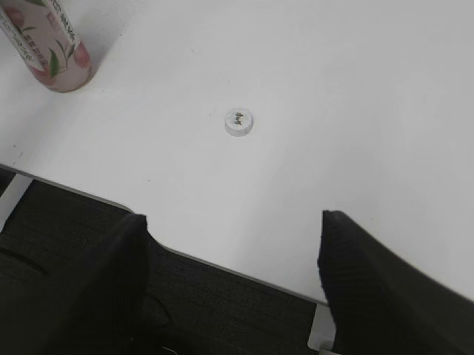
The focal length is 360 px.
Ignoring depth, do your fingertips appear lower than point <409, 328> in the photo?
no
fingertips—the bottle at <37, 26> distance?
33.8 centimetres
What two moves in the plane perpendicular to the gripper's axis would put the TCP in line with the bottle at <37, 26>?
18.4 centimetres to the left / 4.9 centimetres up
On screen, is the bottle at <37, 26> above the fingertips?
yes
